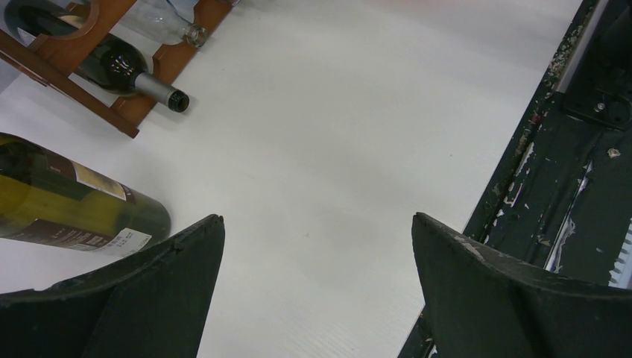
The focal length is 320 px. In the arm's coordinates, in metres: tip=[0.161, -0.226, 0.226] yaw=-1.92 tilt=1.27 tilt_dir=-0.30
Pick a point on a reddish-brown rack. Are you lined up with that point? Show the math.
Reddish-brown rack: pixel (54, 56)
Where the gripper would land if lowered straight down: (350, 271)
Gap right in the picture ≈ -0.285 m
Gap up in the picture ≈ 0.203 m
Picture right, in the arm's axes = (cos(yaw), sin(yaw)) = (cos(-1.92), sin(-1.92)) = (-0.342, -0.940)
Picture up, in the arm's axes = (-sin(yaw), cos(yaw)) = (0.940, -0.342)
Move = gap right * picture right + gap up * picture up = -0.285 * (-0.342, -0.940) + 0.203 * (0.940, -0.342) = (0.288, 0.198) m
New position = tip + move = (0.161, -0.226) + (0.288, 0.198) = (0.449, -0.028) m
Length of the move = sqrt(0.288^2 + 0.198^2) = 0.349 m
Lined up (within 0.02 m)? 0.349 >= 0.02, so no
